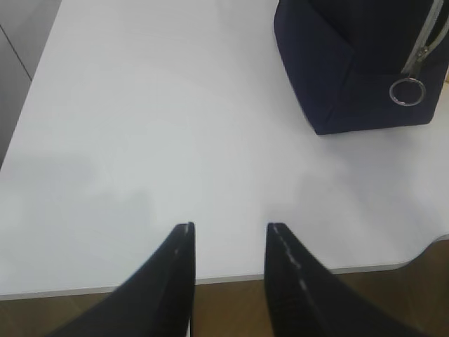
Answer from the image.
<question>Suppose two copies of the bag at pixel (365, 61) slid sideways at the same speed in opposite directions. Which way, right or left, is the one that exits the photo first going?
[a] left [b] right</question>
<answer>b</answer>
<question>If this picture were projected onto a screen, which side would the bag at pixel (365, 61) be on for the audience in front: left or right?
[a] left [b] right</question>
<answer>b</answer>
